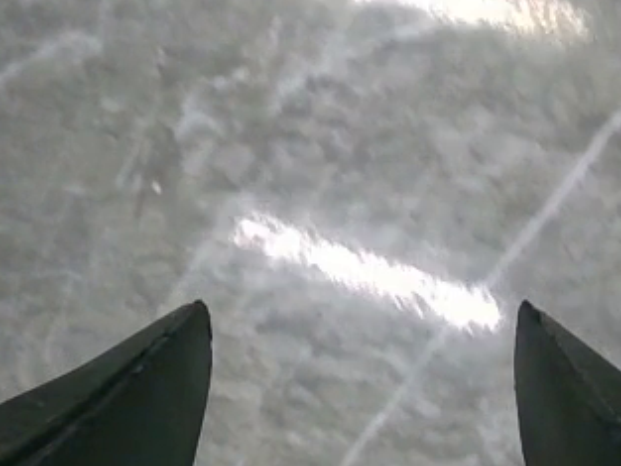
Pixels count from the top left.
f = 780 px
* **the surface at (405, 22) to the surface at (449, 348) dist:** 0.123 m
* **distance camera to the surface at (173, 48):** 0.338 m
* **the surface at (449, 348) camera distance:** 0.295 m
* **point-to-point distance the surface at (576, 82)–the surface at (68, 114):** 0.231 m
